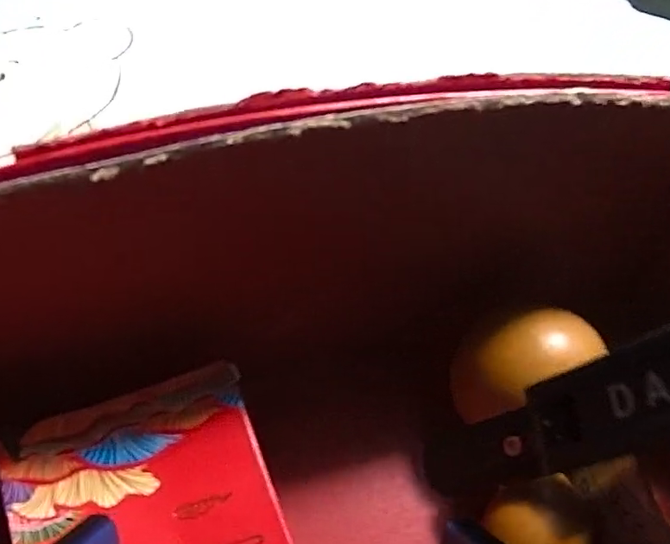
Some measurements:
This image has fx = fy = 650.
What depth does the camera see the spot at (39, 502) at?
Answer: 165 mm
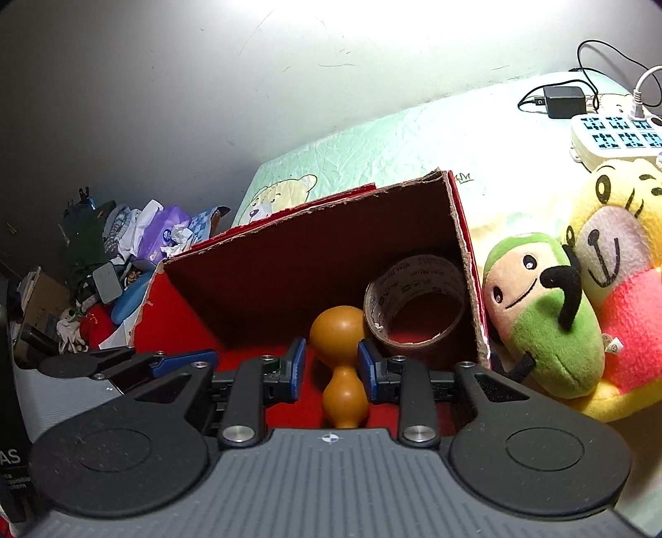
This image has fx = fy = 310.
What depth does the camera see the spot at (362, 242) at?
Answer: 238 mm
